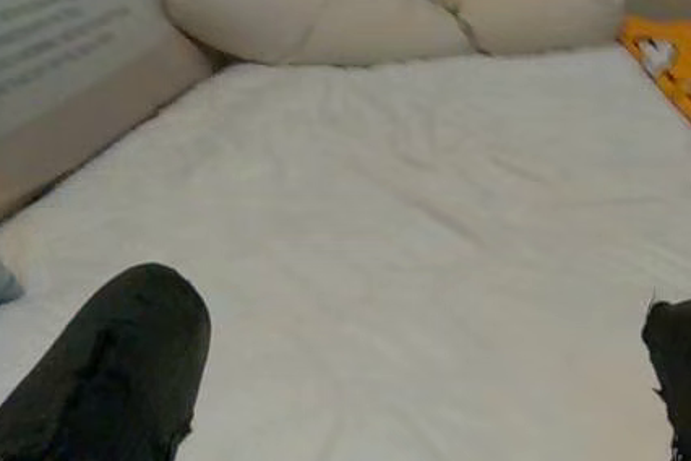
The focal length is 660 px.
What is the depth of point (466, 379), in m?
0.41
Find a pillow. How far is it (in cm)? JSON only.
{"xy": [539, 15], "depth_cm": 102.0}
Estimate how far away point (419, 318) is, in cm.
47.4
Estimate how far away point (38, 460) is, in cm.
6.1
